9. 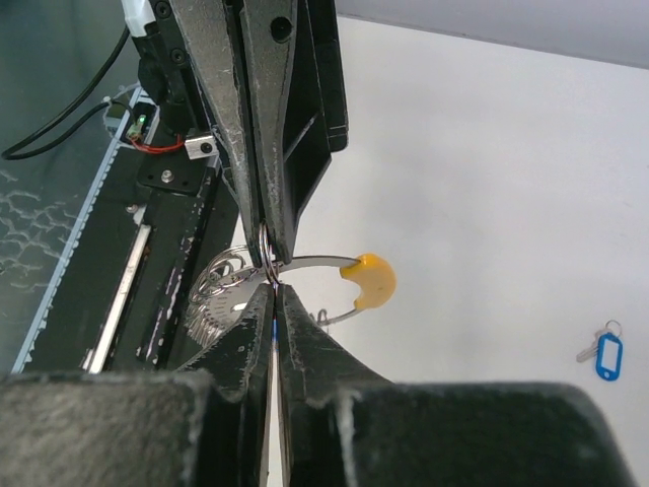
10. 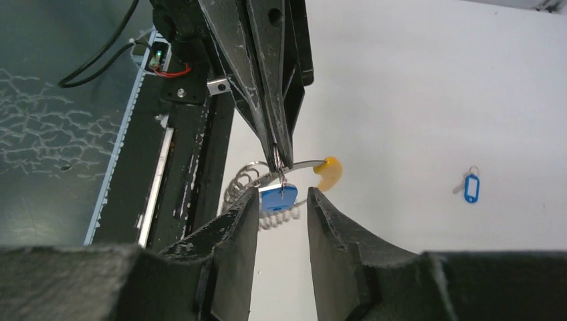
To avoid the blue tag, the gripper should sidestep left.
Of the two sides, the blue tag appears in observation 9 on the right.
